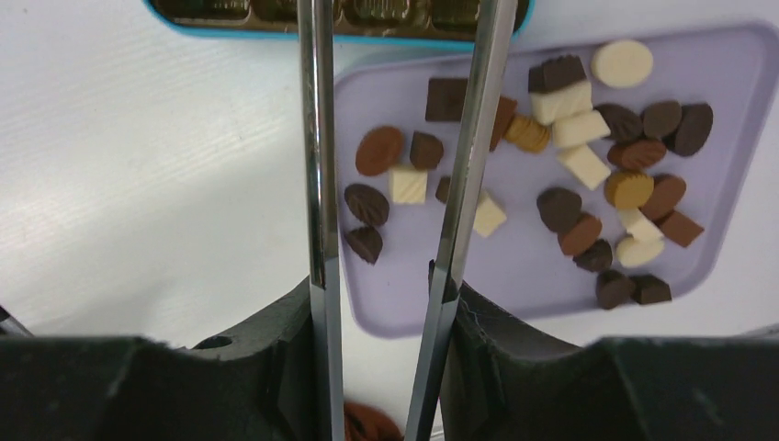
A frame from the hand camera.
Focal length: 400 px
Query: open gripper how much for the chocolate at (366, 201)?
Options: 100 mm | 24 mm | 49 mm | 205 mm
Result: 24 mm
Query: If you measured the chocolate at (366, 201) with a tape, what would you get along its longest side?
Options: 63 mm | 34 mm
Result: 34 mm
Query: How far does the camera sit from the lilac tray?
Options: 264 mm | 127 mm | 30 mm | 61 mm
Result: 264 mm
